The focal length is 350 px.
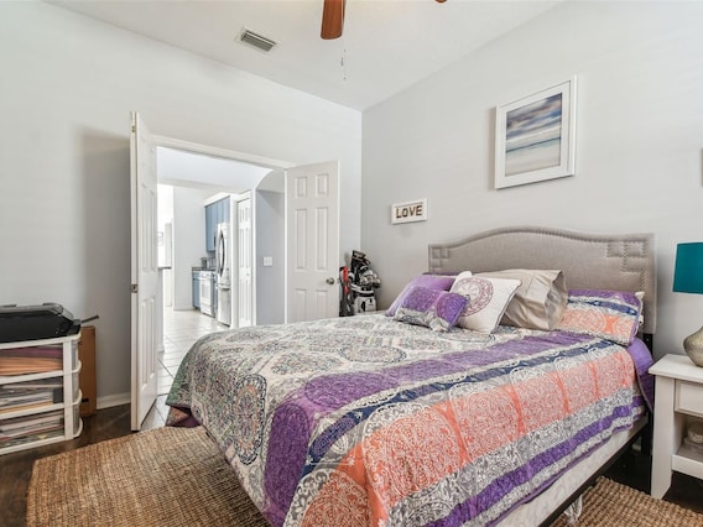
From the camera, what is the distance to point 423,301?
2322mm

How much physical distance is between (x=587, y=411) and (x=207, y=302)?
23.3 ft

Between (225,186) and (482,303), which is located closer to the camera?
(482,303)

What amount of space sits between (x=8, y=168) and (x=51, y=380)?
4.94ft

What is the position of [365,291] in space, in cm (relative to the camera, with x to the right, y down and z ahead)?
(16, 32, 402)

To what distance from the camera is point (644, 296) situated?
81.3 inches

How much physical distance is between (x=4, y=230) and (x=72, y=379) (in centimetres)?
116

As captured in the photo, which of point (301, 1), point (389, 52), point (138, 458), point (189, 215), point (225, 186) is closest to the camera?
point (138, 458)

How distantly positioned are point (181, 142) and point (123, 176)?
558mm

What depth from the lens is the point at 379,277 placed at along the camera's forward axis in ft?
13.8

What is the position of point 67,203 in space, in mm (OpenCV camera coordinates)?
(-2179, -462, 2673)

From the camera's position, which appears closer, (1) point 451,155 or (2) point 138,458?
(2) point 138,458

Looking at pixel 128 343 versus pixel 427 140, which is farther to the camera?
pixel 427 140

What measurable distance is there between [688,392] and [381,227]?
3008 mm

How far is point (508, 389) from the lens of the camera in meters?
1.21

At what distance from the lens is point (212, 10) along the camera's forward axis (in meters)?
2.66

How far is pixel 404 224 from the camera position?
3.89 metres

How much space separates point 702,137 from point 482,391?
2.09 m

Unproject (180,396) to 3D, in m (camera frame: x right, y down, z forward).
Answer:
(-0.93, 0.72, 1.89)

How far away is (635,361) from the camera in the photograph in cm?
181

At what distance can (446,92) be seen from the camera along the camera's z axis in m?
3.41

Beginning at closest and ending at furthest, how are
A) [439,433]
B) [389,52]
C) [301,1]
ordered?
[439,433]
[301,1]
[389,52]

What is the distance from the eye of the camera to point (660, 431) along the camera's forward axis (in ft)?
5.69
